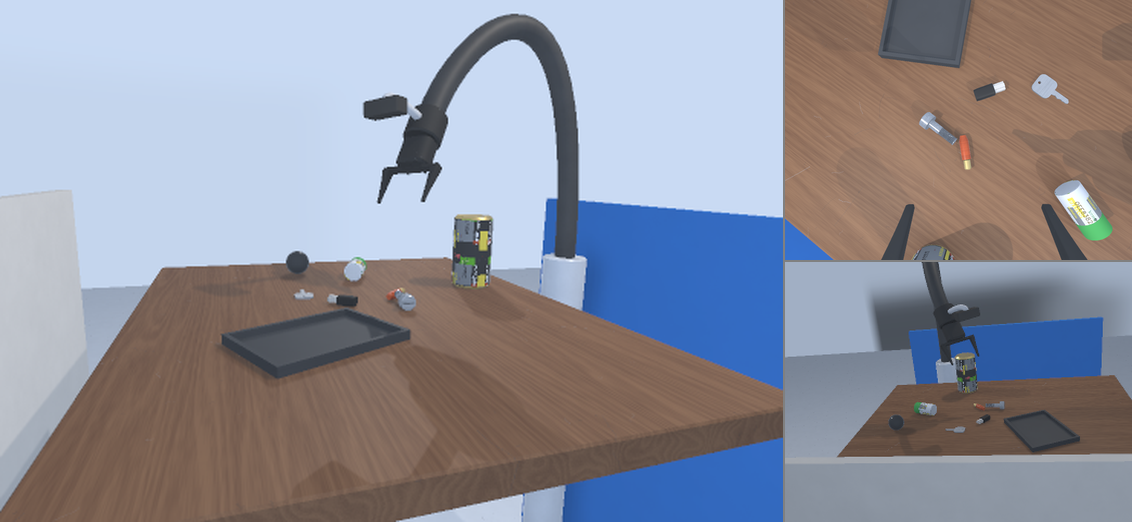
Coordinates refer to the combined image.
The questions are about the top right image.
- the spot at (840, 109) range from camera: 28.9 cm
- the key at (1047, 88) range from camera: 25.8 cm
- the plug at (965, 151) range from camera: 25.4 cm
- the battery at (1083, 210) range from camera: 21.7 cm
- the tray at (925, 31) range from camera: 28.0 cm
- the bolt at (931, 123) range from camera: 25.6 cm
